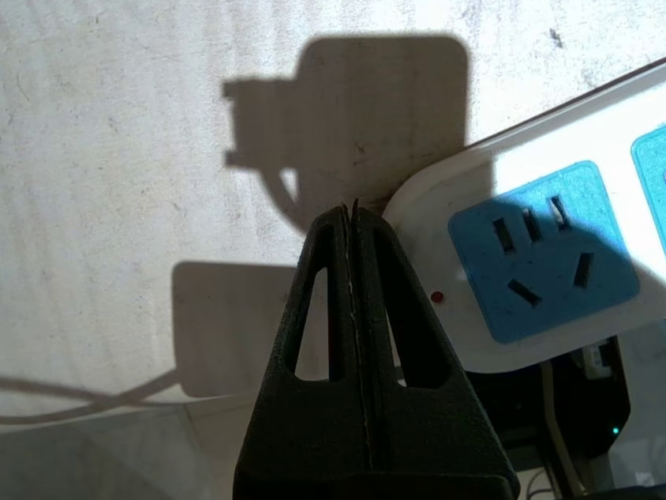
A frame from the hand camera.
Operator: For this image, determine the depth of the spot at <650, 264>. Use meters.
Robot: Maybe 0.138 m.
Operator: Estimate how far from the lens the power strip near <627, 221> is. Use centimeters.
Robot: Somewhere near 13.5 cm.
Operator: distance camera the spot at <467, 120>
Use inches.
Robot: Estimated at 5.5 in.
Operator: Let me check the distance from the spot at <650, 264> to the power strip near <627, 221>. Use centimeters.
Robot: They're about 1.4 cm apart.
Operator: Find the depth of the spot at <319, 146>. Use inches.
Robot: It's about 5.6 in away.
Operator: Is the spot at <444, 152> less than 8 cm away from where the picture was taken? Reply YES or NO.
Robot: NO
